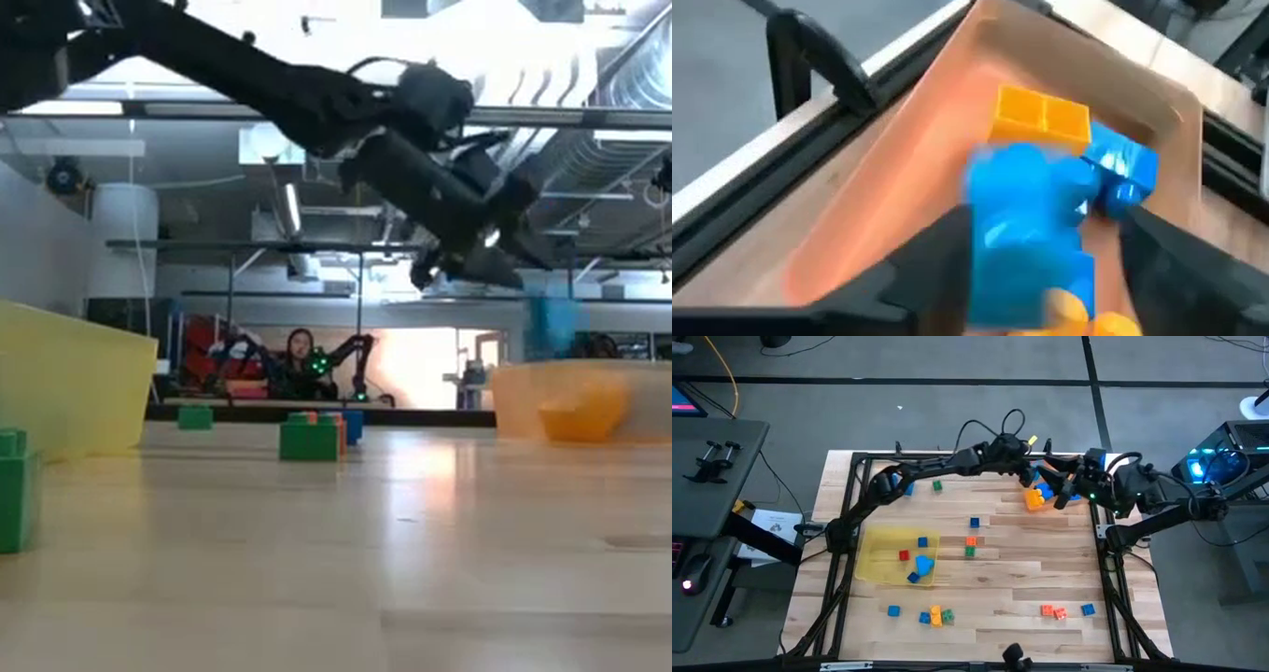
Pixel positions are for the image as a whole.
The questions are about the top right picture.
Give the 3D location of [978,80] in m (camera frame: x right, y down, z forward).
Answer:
(0.008, -0.073, 0.353)

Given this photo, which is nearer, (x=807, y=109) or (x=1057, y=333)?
(x=1057, y=333)

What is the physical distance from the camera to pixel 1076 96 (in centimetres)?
35.7

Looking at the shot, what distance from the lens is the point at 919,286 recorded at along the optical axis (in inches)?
2.62

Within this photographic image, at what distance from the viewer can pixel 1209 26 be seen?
196.4 centimetres

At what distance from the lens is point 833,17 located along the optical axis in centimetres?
158.9

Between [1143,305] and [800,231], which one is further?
[800,231]

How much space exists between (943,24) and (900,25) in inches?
54.66

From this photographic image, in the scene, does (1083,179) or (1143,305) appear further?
(1083,179)

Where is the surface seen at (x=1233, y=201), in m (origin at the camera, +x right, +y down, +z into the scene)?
(0.224, 0.029, 0.344)

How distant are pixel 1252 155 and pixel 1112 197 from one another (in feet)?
0.564

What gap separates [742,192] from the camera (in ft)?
0.821

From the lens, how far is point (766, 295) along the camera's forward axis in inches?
9.07

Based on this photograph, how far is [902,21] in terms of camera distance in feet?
5.443

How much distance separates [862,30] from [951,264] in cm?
163.6

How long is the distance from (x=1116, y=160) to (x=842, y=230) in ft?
0.603

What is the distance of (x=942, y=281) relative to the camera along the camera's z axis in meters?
0.074
